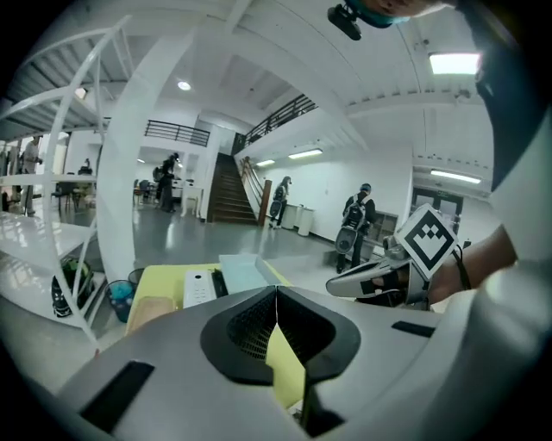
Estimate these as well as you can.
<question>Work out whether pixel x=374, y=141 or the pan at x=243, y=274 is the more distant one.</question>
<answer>The more distant is pixel x=374, y=141.</answer>
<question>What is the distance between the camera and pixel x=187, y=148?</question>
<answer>Depth: 4.64 m.</answer>
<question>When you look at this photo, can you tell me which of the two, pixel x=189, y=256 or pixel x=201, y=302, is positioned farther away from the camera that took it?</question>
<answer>Pixel x=189, y=256 is deeper.</answer>
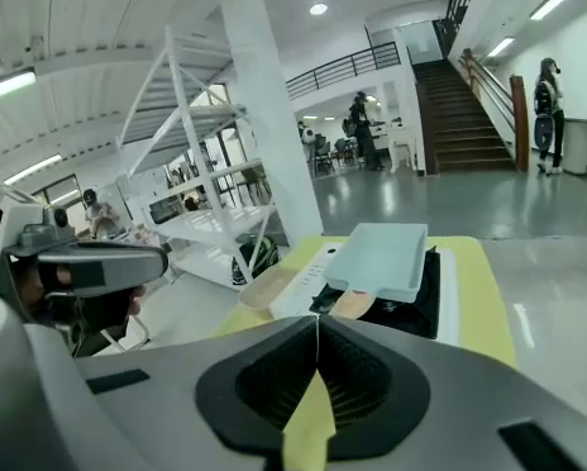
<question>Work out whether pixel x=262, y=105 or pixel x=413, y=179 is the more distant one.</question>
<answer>The more distant is pixel x=413, y=179.</answer>
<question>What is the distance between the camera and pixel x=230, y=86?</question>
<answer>Depth: 6.33 m.</answer>
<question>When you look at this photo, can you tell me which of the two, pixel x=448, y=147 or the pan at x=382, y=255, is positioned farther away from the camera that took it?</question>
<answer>Pixel x=448, y=147 is deeper.</answer>
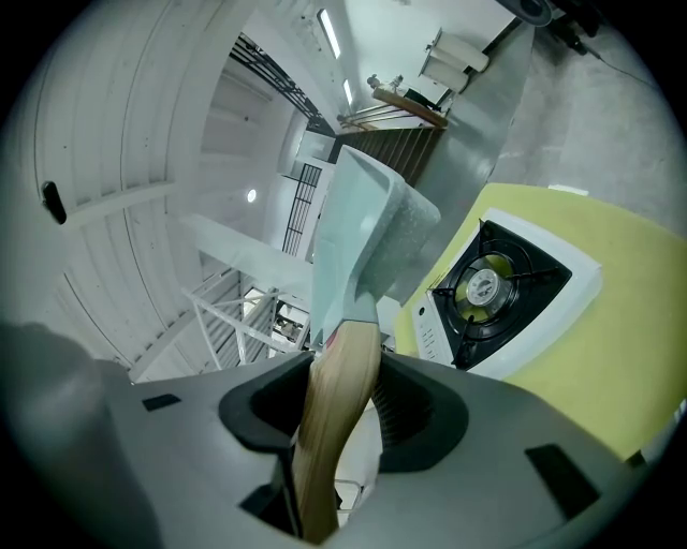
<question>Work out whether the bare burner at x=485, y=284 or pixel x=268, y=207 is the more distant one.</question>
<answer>The more distant is pixel x=268, y=207.</answer>
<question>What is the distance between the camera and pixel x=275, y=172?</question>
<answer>Depth: 6.13 m.</answer>
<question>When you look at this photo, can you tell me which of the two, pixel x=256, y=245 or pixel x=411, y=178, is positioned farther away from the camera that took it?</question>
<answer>Pixel x=411, y=178 is deeper.</answer>
